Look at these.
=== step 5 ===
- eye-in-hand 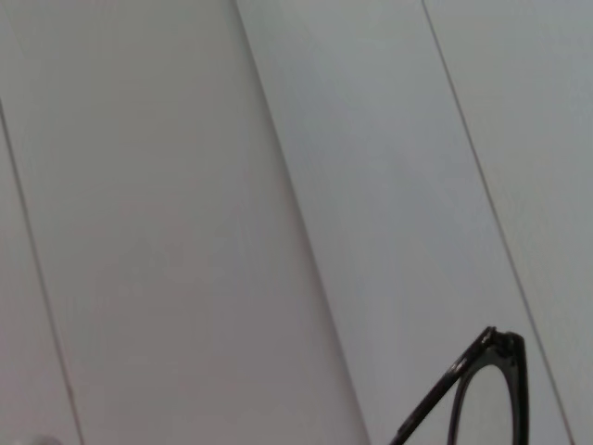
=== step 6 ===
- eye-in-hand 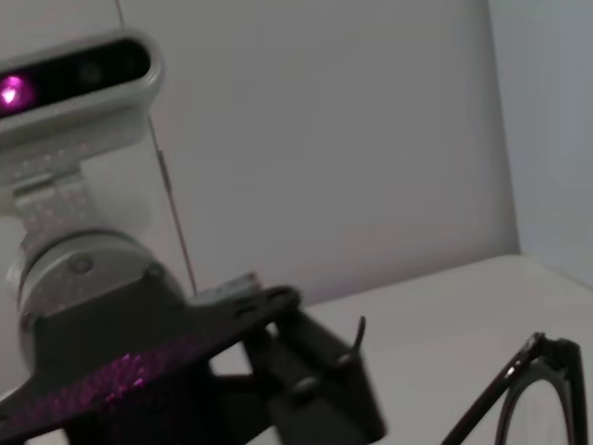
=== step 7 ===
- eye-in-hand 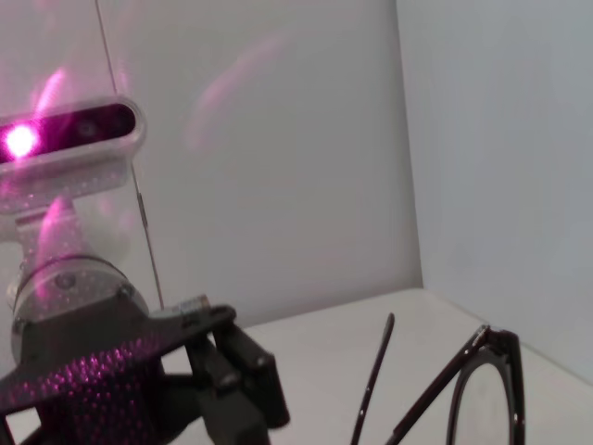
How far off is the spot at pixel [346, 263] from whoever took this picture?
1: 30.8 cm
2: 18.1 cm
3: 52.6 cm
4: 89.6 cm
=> 4
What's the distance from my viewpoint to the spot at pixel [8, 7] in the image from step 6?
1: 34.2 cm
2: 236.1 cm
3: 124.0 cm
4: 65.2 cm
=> 4
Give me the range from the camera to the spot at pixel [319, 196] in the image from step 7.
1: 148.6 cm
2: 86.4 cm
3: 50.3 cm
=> 2
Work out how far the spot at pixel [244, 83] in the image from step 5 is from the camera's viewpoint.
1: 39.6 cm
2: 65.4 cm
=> 2
